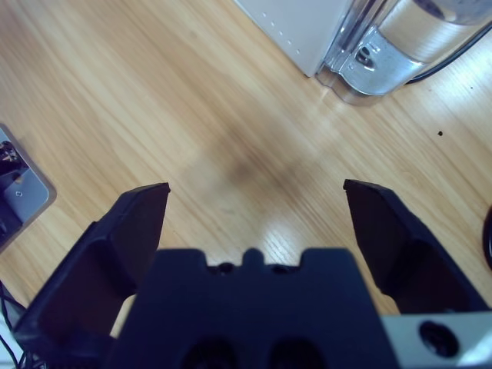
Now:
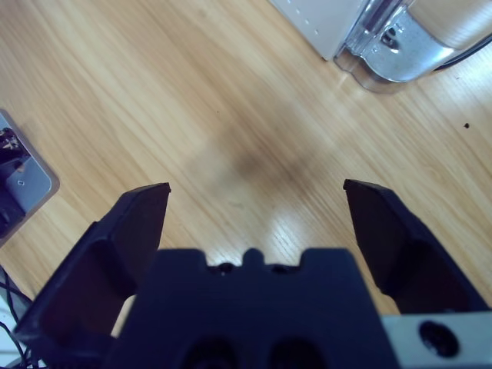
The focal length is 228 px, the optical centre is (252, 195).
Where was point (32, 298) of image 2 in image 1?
[26, 305]
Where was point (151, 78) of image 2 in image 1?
[146, 93]
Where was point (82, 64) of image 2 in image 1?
[80, 81]
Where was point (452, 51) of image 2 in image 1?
[421, 64]
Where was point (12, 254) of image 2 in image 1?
[8, 264]
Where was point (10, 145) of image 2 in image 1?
[9, 157]
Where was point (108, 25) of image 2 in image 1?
[106, 45]
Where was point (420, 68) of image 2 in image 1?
[393, 81]
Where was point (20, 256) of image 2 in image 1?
[16, 266]
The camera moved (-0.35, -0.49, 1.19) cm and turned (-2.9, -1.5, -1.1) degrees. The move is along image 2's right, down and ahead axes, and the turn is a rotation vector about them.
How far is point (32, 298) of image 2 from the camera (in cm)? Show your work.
Match in image 1: (26, 305)
Lens distortion: too large to triangulate
Estimated depth ≈ 22.3 cm
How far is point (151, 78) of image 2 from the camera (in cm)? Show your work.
Match in image 1: (146, 93)
Lens distortion: small
Corrected for the turn = (146, 93) rotated by (2.9, 1.5, 1.1) degrees = (153, 78)
Parallax in x = 153 - 151 = 2 px, too small to triangulate
Estimated depth ≈ 21.6 cm
